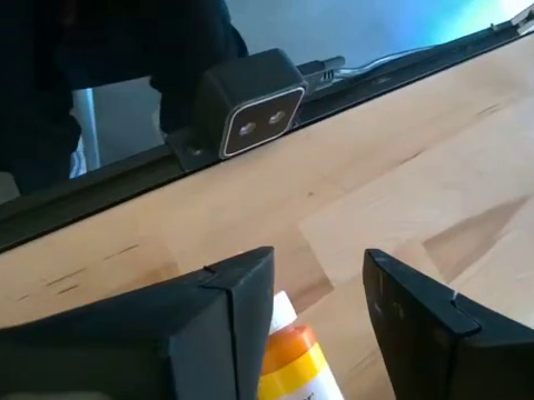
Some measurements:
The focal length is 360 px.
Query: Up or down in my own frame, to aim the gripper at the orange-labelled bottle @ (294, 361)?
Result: Move down.
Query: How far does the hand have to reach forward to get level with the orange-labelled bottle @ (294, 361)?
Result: Close to 2.3 cm.
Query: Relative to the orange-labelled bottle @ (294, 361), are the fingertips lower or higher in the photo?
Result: The fingertips are higher in the photo.
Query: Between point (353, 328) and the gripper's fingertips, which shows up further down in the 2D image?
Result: In the 2D image, point (353, 328) appears further down.
